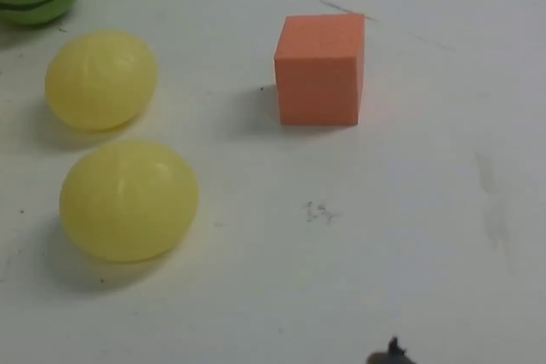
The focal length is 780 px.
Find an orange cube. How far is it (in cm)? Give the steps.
Location: (320, 47)
Endpoints: (319, 15), (319, 124)
Size in pixels = 124 − 15 = 109 px
True size ≈ 4.6 cm
Distance from the camera = focal length × true size ÷ size in pixels = 780 × 4.6 ÷ 109 = 32.9 cm
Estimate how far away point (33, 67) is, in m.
0.423
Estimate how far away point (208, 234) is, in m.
0.307
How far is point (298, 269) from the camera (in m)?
0.286
